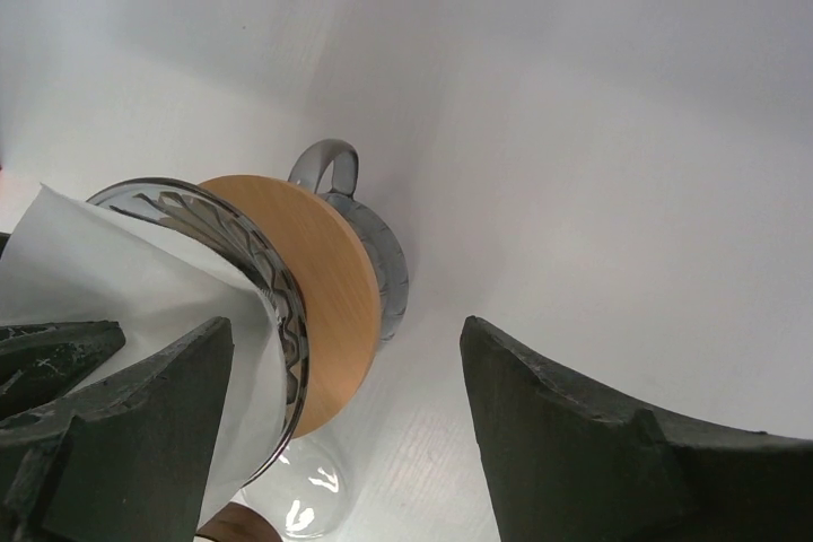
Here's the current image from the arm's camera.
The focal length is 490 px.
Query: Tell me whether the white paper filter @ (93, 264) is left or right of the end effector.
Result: Left, I think.
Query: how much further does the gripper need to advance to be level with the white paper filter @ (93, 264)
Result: 1.9 cm along the approach axis.
